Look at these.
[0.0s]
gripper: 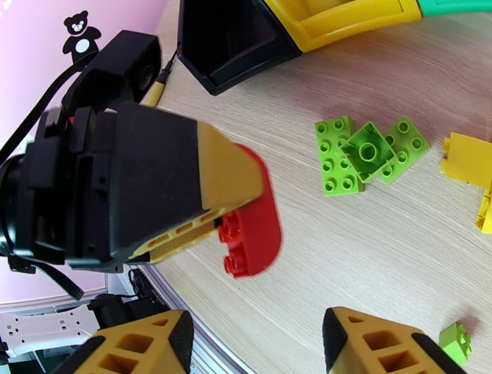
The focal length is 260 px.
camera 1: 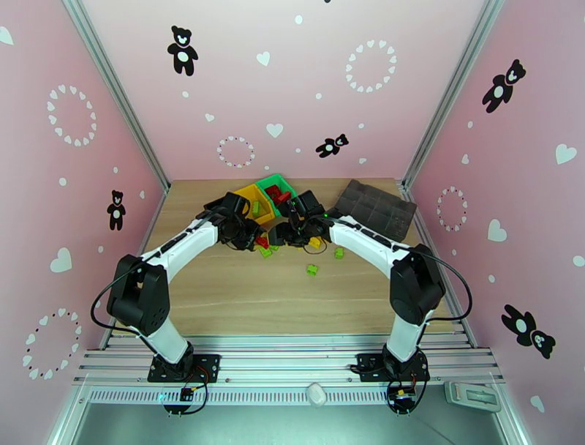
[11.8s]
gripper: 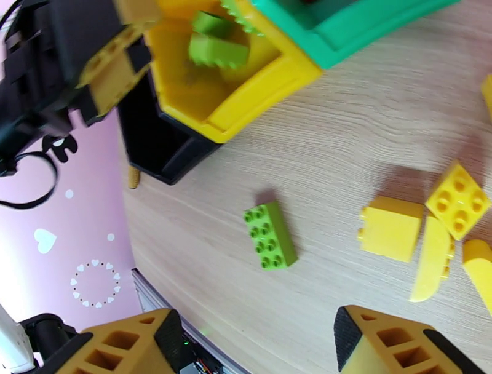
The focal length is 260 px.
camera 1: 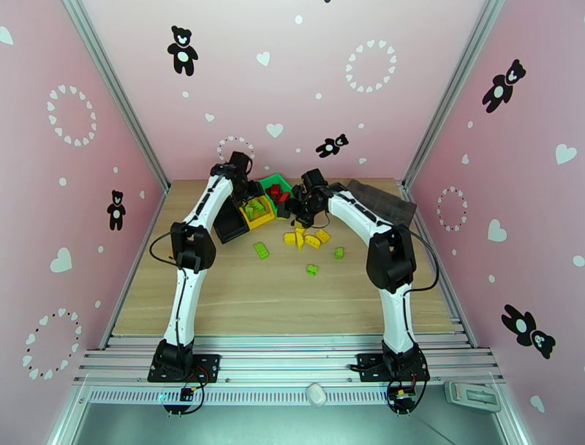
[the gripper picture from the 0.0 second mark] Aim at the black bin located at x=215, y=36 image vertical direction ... up
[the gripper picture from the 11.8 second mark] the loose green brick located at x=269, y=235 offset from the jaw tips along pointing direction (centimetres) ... 13.6
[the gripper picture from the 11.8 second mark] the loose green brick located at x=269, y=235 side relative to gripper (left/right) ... right
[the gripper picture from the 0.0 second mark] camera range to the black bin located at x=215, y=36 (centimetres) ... 28.2
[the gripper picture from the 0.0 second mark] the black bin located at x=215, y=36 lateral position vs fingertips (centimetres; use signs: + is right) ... -5.2
